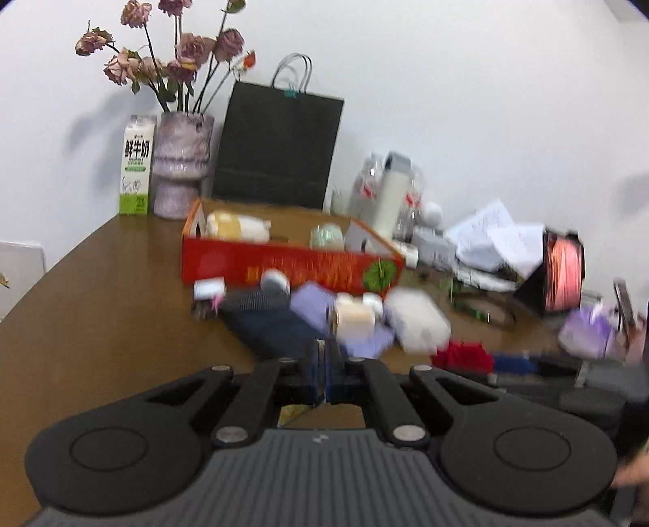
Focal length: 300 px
Prompt: Depth-wise, pixel [120, 73] or pixel [405, 107]: which comes first?
Response: pixel [120, 73]

Prompt: Depth-wise, pixel [209, 337] or pixel [391, 272]: which comes first?
Response: pixel [209, 337]

Prompt: Depth-wise, pixel [402, 335] or pixel [177, 198]: which comes first?
Response: pixel [402, 335]

Prompt: Camera-to-pixel [412, 18] range (meters)? Round it. Digits only.
Response: 0.61

